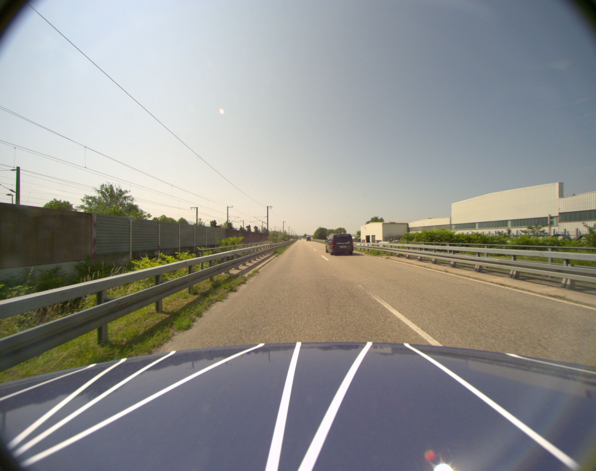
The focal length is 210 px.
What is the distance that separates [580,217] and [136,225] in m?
52.6

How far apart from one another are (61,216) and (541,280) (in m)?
16.8

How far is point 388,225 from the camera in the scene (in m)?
70.8

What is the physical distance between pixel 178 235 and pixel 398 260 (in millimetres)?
17167

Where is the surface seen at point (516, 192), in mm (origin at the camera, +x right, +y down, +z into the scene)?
(39293, -8183, 37884)

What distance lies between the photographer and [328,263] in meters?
14.9

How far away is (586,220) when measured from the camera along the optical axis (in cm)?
2903

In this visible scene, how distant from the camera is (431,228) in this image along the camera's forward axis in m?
59.7

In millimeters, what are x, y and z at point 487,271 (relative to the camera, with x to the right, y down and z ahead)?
(6566, 1170, 7292)

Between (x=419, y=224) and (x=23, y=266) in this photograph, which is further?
(x=419, y=224)

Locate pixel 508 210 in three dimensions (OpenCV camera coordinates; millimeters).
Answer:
(39172, -5122, 39137)

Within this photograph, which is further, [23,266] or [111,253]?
[111,253]

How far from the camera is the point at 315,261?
54.1ft

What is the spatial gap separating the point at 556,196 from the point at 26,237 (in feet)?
182

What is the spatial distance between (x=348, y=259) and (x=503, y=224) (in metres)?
42.3

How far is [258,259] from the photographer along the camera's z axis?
601 inches

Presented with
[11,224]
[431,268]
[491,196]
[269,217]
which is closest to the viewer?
[11,224]

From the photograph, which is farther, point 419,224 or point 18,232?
point 419,224

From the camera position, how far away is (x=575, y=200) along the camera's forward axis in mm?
30048

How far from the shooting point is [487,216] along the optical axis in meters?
43.3

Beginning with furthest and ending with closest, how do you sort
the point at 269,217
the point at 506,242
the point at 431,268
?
the point at 269,217, the point at 506,242, the point at 431,268

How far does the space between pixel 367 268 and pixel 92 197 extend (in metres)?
89.4

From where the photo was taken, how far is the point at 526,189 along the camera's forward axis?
35998 millimetres
